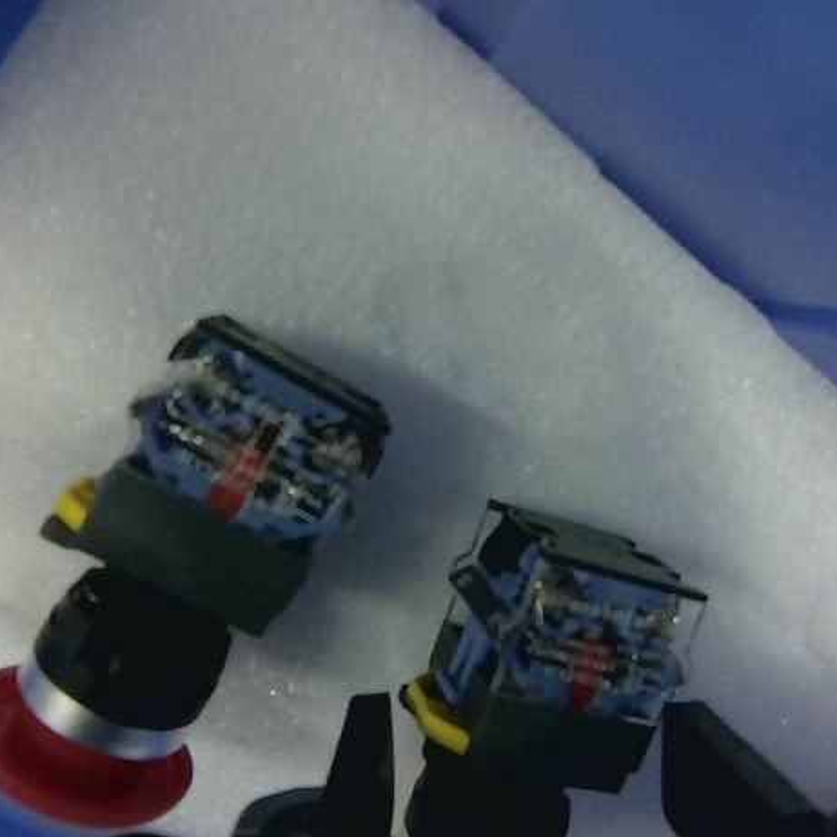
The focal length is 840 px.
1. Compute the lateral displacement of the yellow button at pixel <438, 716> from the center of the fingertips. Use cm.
Left 1.6 centimetres
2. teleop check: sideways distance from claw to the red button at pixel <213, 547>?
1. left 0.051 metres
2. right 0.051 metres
1
